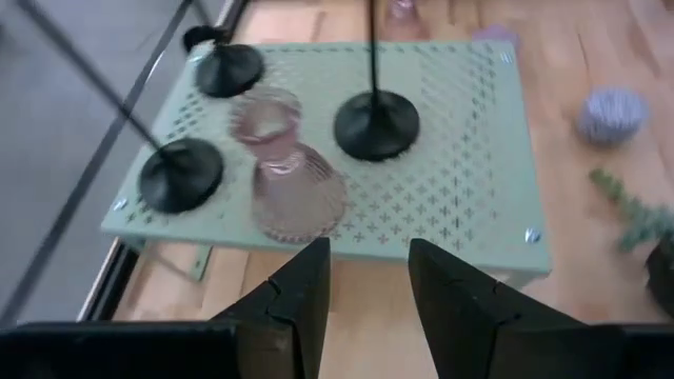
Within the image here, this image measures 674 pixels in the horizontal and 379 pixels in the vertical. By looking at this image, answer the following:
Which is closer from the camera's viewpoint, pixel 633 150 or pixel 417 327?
pixel 417 327

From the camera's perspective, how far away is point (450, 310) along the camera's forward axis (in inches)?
2.98

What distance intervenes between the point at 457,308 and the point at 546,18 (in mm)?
612

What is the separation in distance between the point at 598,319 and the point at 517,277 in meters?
0.159

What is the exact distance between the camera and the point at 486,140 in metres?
0.259

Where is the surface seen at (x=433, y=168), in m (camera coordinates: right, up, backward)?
(0.069, 0.018, -0.251)

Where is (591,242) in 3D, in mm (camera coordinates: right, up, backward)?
(256, -51, -344)

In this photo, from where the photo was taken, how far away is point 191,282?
374mm

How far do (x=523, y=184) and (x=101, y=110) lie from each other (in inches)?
85.65

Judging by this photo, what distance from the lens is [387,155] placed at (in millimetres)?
256

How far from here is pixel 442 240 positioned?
22.3cm

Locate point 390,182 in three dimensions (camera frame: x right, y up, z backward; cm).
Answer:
(3.7, 0.8, -25.0)

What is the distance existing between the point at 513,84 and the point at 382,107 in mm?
120

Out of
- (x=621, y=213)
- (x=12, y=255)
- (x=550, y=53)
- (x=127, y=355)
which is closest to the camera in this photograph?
(x=127, y=355)

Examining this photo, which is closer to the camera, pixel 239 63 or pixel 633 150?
pixel 239 63

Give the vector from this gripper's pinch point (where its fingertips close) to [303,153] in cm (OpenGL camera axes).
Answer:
(-3.1, 4.3, -9.4)

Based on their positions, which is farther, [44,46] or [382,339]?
[44,46]

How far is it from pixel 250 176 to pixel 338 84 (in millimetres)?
116

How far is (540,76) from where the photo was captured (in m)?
0.464

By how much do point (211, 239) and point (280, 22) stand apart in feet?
1.595

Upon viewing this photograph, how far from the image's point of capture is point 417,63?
30.9 cm

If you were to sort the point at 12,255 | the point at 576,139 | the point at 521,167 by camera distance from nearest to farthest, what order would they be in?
the point at 521,167
the point at 576,139
the point at 12,255

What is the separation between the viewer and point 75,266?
1355 mm

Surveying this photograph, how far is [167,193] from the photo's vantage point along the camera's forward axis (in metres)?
0.253

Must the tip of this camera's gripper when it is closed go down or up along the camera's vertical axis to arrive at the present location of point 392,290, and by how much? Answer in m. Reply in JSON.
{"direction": "down", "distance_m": 0.079}

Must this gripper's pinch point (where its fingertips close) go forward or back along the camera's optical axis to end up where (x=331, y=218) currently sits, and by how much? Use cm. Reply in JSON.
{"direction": "forward", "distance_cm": 12.0}

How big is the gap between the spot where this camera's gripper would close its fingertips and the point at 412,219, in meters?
0.130
